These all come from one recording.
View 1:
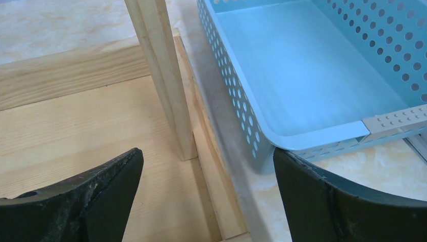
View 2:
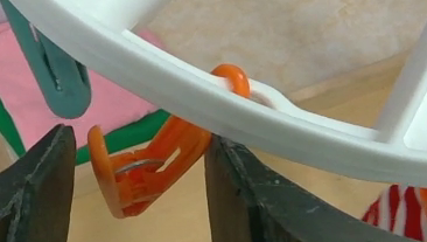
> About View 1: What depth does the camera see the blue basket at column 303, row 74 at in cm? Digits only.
28.1
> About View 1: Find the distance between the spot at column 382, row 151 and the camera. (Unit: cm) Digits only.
21.9
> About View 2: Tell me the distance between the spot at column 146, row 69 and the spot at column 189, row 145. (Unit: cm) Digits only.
3.4
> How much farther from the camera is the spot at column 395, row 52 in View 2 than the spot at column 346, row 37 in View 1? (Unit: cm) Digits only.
40.7
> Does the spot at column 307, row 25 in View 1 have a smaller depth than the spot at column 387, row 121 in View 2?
no
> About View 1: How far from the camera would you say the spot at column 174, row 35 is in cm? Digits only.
24.6
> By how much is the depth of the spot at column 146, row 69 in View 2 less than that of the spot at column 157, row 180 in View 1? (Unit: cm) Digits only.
9.8
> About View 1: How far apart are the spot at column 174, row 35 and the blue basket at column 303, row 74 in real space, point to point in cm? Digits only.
16.6
